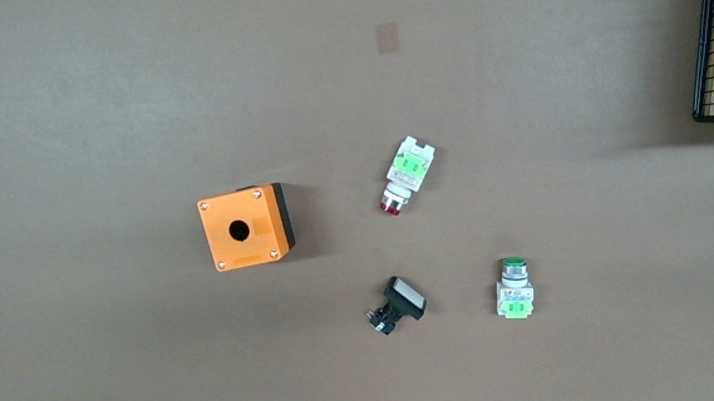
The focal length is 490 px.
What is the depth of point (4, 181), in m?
0.56
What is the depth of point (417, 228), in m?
0.55
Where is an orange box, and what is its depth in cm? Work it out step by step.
Location: (247, 222)
Edges: (238, 191), (257, 263)
Apparent size = sqrt((257 - 238)^2 + (263 - 191)^2) = 74 px
Actual size ≈ 7.7 cm
Depth = focal length * actual size / apparent size = 490 * 7.7 / 74 = 51.0 cm
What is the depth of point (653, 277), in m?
0.55
